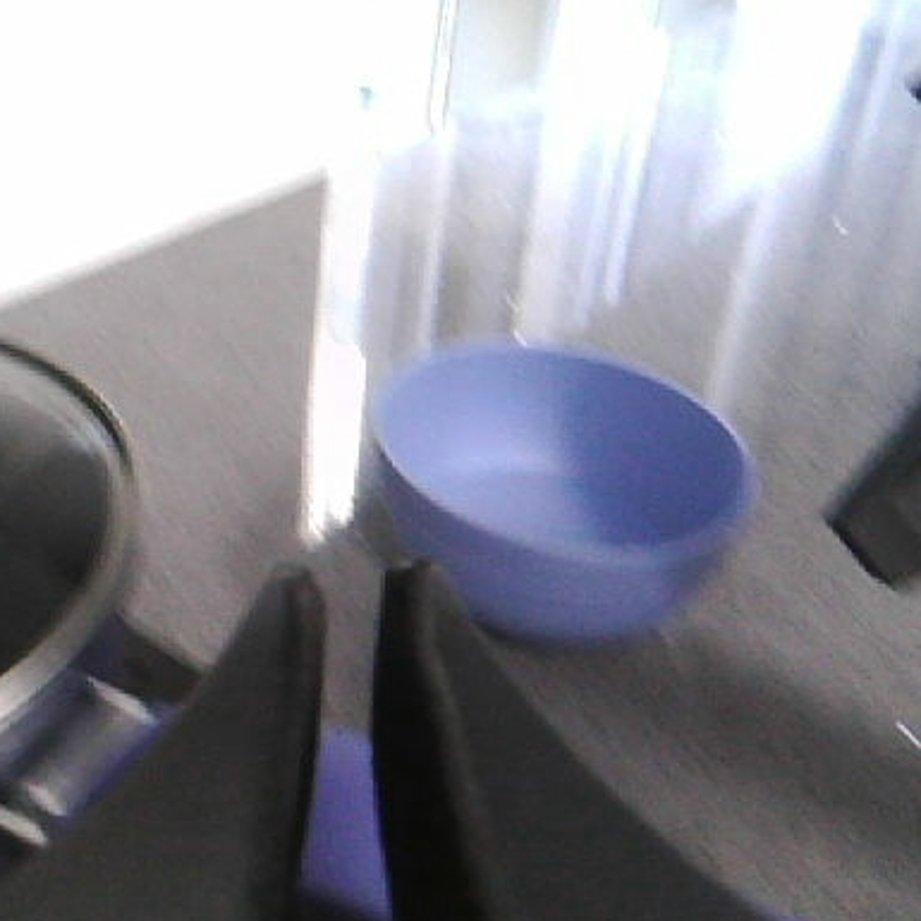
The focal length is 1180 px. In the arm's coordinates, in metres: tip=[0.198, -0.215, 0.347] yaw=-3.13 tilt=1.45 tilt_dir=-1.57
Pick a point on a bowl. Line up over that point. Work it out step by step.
Bowl: pixel (575, 486)
Going straight down, the gripper lands at: (325, 884)
Gap right in the picture ≈ 0.118 m
Gap up in the picture ≈ 0.331 m
Picture right, in the arm's axes = (cos(yaw), sin(yaw)) = (cos(-3.13), sin(-3.13)) = (-1.000, -0.012)
Picture up, in the arm's axes = (-sin(yaw), cos(yaw)) = (0.012, -1.000)
Move = gap right · picture right + gap up · picture up = 0.118 · (-1.000, -0.012) + 0.331 · (0.012, -1.000) = (-0.114, -0.332) m
Goal = tip + move = (0.198, -0.215) + (-0.114, -0.332) = (0.084, -0.547) m
Distance to move = √((-0.114)² + (-0.332)²) = 0.351 m
Lined up before moving (within 0.02 m)? 0.351 ≥ 0.02, so no
